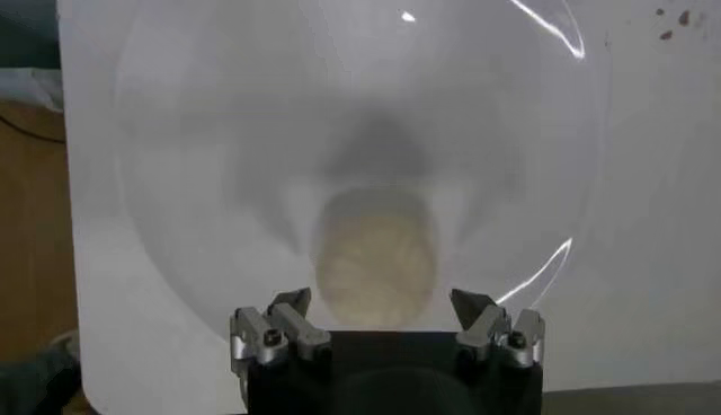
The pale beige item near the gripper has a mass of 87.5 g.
1. Can you tell how far pixel (113,374) is from the camera?
10.3 inches
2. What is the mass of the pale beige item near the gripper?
87.5 g
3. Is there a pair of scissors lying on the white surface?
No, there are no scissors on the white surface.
4. Give me the depth of pixel (500,23).
10.1 inches
5. Tell me the distance from the viewpoint to pixel (90,241).
9.9 inches
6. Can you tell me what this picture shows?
A black and grey gripper reaches over a white surface toward a pale beige rounded item, with a large, clear, shiny round object around it.
7. What's the camera depth reading for the spot near (375,258)?
10.4 inches
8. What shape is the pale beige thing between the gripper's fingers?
It looks roughly round, like a slightly stretched oval.
